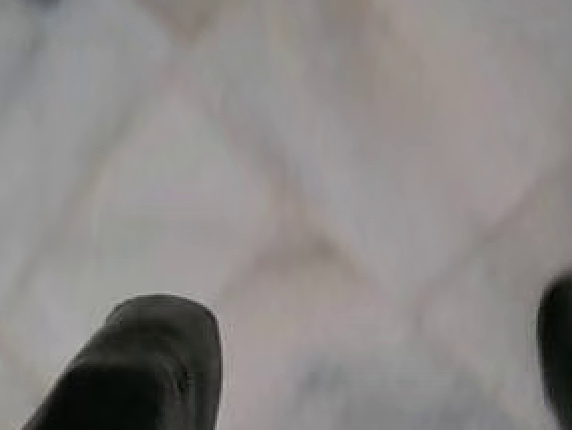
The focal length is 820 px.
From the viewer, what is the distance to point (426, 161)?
1.986 ft

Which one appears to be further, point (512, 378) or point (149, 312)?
point (512, 378)

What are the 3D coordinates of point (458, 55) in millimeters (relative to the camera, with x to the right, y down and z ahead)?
(129, -118, 604)

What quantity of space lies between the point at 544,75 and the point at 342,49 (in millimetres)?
152

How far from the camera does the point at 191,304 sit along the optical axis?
0.321ft

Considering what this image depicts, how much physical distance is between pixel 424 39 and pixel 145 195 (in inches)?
9.78

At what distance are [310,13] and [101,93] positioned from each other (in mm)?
179

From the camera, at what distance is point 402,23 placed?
614 millimetres

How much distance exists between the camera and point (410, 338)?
0.60 metres

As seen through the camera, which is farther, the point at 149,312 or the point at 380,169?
the point at 380,169

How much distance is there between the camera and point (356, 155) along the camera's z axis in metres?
0.62

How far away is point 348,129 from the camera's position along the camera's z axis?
62.0cm

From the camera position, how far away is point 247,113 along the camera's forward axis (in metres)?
0.64

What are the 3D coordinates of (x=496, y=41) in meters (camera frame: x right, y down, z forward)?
(0.156, -0.127, 0.597)

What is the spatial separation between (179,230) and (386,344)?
186mm

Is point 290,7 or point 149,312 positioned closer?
point 149,312

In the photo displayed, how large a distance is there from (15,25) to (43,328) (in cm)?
24.8

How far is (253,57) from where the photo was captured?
25.19 inches

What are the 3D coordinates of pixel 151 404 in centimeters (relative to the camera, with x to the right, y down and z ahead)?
(-1.1, 1.6, 7.0)

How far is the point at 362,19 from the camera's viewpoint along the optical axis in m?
0.62

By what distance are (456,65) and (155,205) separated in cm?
25.7
